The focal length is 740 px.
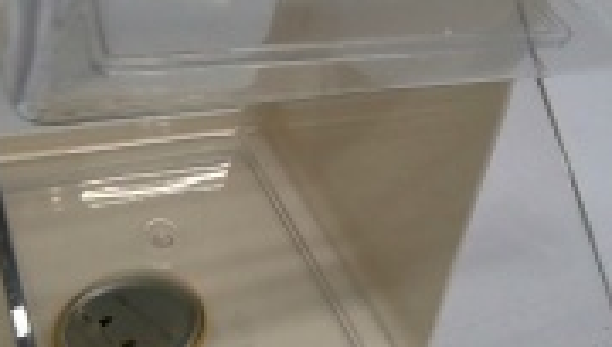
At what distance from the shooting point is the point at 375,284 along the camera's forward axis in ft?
0.841

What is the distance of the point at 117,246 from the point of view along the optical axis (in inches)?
9.67

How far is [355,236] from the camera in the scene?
0.265m

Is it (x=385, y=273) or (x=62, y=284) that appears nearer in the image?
(x=62, y=284)

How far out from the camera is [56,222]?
246 millimetres

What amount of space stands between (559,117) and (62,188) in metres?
0.243

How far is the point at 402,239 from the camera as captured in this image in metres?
0.241

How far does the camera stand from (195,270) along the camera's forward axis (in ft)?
0.809

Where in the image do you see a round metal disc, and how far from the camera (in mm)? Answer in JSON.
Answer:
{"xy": [130, 328], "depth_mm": 222}

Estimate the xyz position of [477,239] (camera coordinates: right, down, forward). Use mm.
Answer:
(53, 21, 227)

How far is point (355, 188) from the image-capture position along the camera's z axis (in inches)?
10.31

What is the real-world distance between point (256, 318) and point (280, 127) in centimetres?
8.9

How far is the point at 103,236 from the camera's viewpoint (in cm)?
24.7

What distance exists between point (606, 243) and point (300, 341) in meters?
0.152

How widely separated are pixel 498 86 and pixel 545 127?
0.059 ft

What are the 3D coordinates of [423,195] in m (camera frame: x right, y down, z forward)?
(0.036, 0.007, 0.229)
